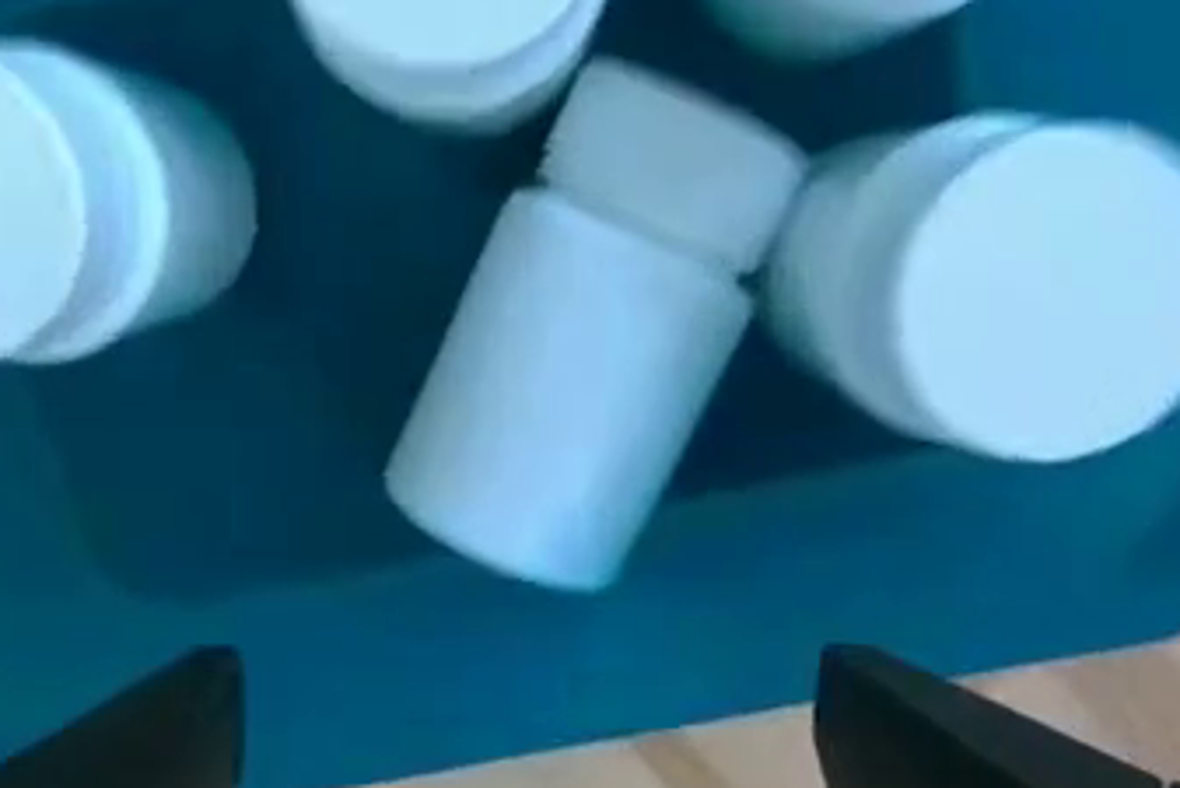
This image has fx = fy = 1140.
the white ribbed cap near (660, 162) observed depth:
6 inches
